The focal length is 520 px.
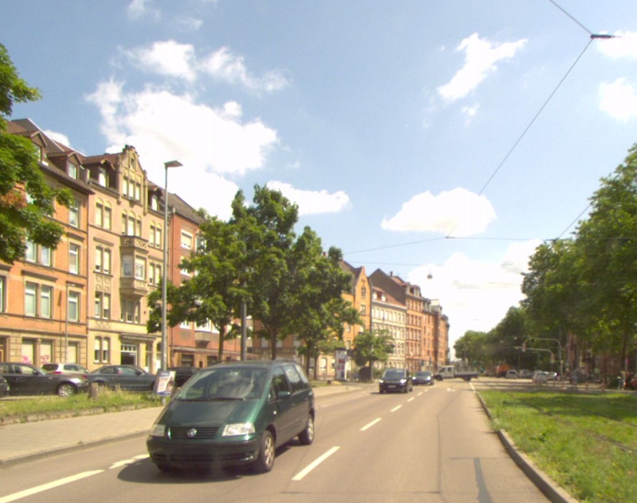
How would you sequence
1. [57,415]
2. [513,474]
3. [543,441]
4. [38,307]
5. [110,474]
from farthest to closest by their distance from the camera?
[38,307] > [57,415] > [543,441] > [110,474] > [513,474]

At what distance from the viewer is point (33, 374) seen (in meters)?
19.0

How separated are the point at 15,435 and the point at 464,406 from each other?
15181mm

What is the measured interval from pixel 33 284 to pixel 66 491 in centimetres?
3315

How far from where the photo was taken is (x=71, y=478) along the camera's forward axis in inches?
316

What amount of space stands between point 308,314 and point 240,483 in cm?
2432

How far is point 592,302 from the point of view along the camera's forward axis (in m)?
43.0

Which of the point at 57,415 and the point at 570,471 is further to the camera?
the point at 57,415

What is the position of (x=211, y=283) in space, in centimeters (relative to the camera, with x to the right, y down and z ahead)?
(-451, 150, 2300)

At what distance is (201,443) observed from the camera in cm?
694

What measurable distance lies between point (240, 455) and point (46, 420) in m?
8.80

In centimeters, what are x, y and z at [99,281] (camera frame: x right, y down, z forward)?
(-1700, 264, 4259)

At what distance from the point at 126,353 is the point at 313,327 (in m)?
20.8

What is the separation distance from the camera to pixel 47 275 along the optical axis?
37229 millimetres

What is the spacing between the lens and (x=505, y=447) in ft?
30.5

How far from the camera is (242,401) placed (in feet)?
30.5

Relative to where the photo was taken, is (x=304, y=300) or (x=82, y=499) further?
(x=304, y=300)

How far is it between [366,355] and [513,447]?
169ft

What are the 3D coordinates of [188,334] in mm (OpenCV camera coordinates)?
(-13009, 8507, 52896)

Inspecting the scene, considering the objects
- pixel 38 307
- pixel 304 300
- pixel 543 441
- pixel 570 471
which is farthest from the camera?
pixel 38 307

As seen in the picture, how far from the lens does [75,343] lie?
3951 cm

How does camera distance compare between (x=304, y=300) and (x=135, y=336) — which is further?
(x=135, y=336)

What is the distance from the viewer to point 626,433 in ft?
33.9
